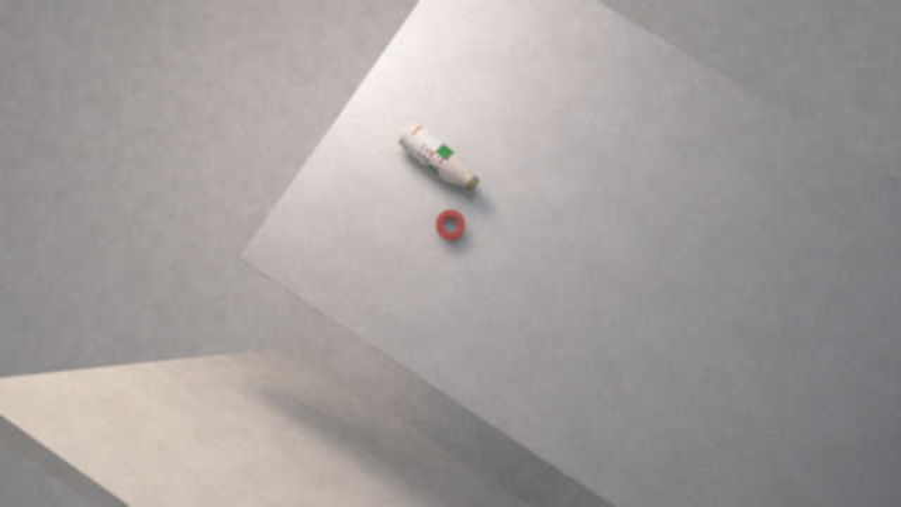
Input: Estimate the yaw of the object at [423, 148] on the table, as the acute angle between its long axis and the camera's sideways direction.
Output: 39 deg.
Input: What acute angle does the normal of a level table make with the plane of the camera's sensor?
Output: 82 deg.
